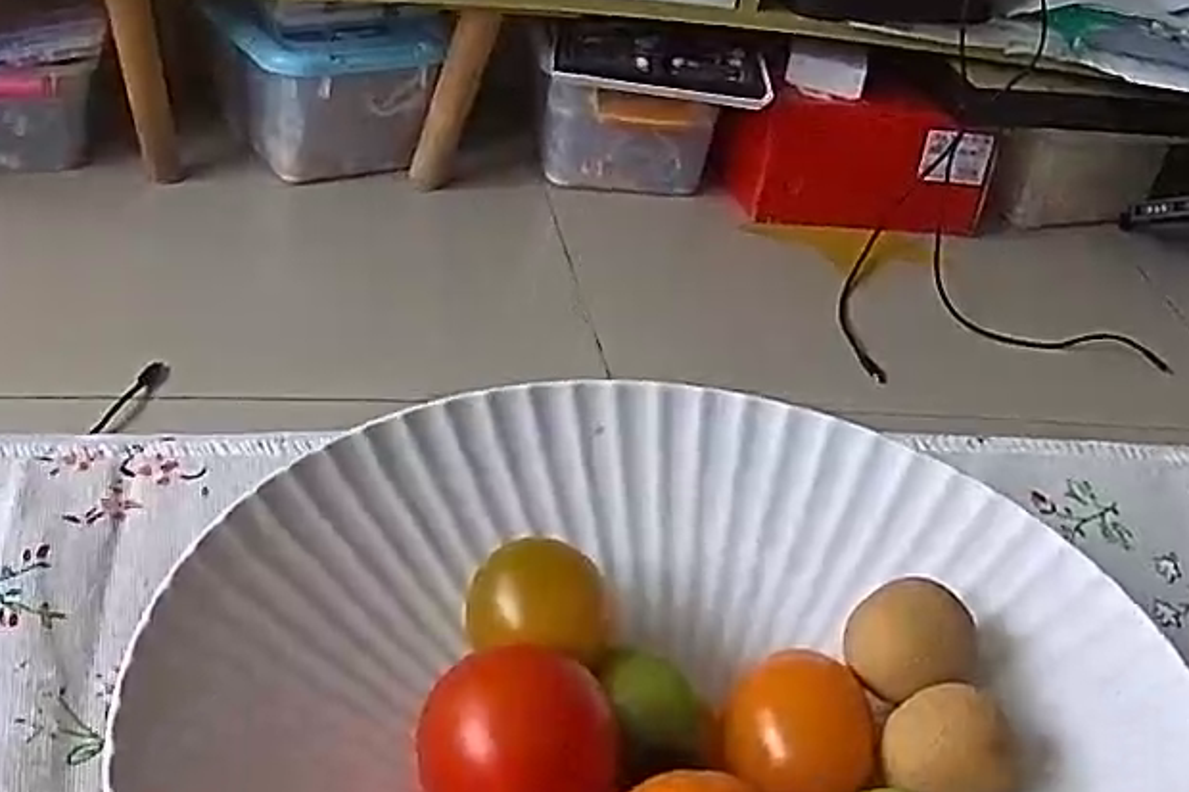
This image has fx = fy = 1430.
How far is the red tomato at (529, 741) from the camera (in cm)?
24.1
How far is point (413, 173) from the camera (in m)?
1.159
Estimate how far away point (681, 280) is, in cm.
109.7
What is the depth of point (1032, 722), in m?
0.270
